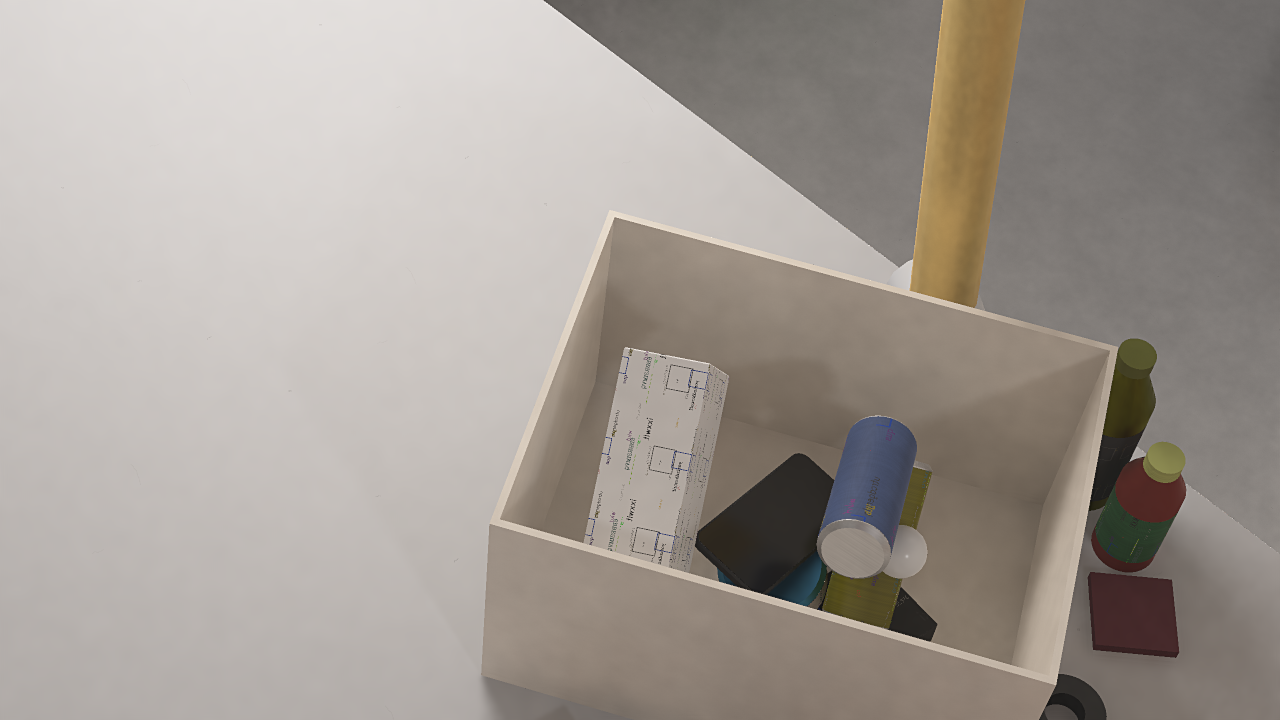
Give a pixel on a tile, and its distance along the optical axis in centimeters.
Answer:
(1133,614), 176.0 centimeters

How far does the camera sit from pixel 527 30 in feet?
6.89

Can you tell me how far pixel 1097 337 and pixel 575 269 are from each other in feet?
3.47

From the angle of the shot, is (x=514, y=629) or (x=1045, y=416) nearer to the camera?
(x=514, y=629)

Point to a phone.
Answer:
[769,526]

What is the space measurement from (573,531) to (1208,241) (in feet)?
4.62

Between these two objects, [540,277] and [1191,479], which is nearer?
[540,277]

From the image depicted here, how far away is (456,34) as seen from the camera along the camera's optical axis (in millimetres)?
2090

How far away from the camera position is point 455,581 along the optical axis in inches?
68.33

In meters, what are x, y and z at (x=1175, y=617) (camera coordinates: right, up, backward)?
(0.430, -0.207, -1.761)

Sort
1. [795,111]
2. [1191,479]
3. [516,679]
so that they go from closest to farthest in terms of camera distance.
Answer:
[516,679]
[1191,479]
[795,111]

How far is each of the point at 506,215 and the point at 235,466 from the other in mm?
351

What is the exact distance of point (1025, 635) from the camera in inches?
66.43

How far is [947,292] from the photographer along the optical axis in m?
1.74

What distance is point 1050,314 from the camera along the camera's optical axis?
2.79 m

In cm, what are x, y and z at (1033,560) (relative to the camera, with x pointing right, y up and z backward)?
(31.9, -16.3, -177.9)

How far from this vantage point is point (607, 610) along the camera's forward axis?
1.56m

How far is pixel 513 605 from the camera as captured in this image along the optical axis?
1591mm

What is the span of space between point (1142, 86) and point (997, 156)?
4.926ft
